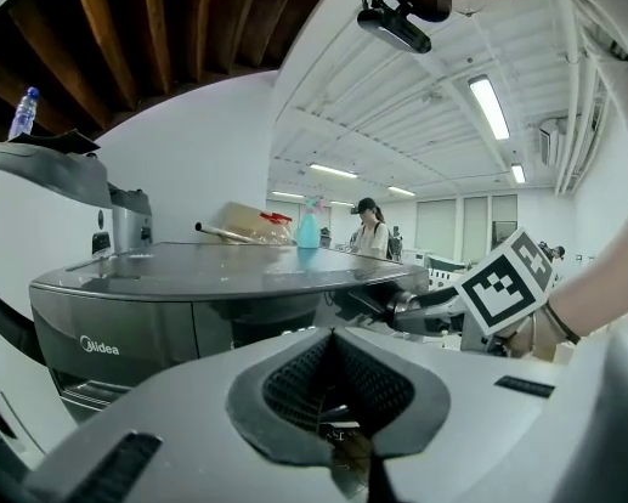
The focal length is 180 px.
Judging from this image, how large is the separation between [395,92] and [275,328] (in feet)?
8.46

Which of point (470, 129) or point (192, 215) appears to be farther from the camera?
point (470, 129)

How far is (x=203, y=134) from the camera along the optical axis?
1.24 meters

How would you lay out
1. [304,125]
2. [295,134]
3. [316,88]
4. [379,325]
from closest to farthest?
1. [379,325]
2. [316,88]
3. [304,125]
4. [295,134]

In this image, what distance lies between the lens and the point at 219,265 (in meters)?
0.27

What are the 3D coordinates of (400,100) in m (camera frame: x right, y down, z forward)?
(1.021, -1.845, 1.667)

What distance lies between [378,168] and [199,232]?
13.400 feet

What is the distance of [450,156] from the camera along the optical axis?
2.78 m

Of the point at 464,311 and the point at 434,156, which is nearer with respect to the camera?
the point at 464,311

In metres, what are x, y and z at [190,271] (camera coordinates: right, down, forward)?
(-0.160, 0.027, 0.216)

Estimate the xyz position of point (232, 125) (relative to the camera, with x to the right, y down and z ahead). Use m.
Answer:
(-0.743, -1.095, 1.359)

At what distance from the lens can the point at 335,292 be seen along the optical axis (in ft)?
0.68

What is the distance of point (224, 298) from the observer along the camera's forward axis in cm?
15.5

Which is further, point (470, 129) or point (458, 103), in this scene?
point (470, 129)

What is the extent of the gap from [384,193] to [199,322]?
5.44 metres

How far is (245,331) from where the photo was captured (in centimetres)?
16.4

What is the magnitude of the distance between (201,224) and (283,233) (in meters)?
0.46

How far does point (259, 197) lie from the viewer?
167.9 cm

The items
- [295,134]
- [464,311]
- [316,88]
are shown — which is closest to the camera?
[464,311]

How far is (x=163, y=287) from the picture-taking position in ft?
0.48

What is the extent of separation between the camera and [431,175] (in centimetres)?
371.6

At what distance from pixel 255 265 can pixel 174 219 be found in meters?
1.42

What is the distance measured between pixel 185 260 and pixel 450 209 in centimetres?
558.4
